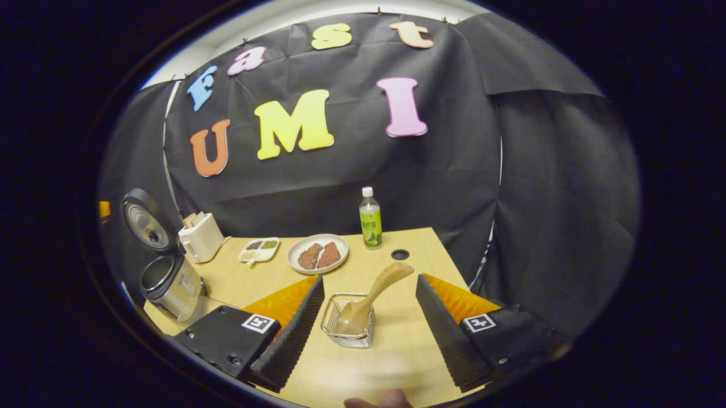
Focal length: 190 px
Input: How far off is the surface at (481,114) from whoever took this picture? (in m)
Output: 0.581
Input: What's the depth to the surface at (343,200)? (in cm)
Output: 75.4
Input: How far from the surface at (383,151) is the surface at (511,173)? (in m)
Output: 0.579
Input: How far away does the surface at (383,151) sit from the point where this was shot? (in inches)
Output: 26.8
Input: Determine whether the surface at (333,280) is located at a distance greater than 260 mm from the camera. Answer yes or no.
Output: Yes
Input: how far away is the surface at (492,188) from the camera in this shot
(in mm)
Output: 696
